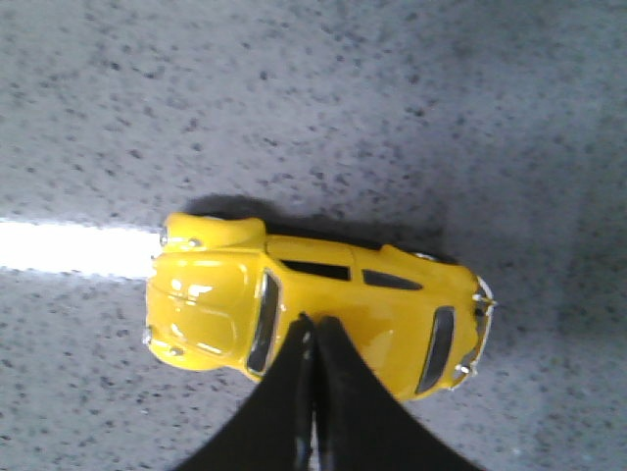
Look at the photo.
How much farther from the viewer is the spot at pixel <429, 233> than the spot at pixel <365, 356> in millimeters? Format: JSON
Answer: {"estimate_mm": 40}
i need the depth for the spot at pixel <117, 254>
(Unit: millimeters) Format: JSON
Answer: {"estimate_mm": 161}
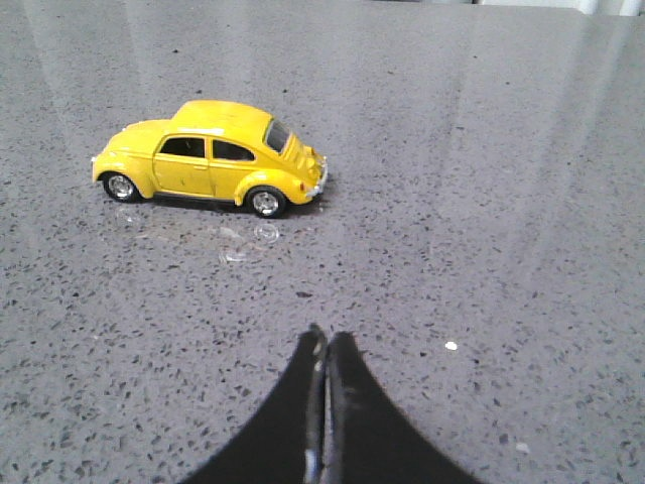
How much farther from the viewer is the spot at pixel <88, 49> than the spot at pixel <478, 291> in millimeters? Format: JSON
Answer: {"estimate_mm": 216}
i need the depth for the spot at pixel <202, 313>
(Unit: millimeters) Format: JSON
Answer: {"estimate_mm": 183}
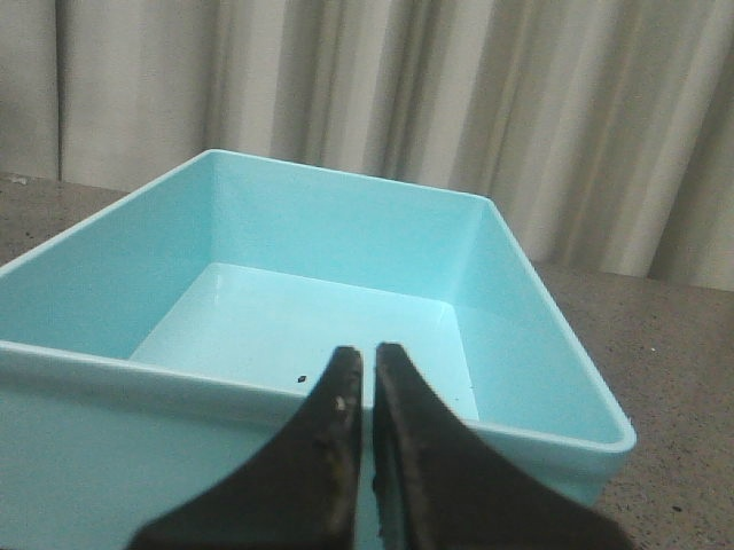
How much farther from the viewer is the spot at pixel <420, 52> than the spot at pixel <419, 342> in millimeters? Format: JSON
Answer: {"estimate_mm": 200}
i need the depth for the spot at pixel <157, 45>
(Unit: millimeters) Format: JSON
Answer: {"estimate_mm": 582}
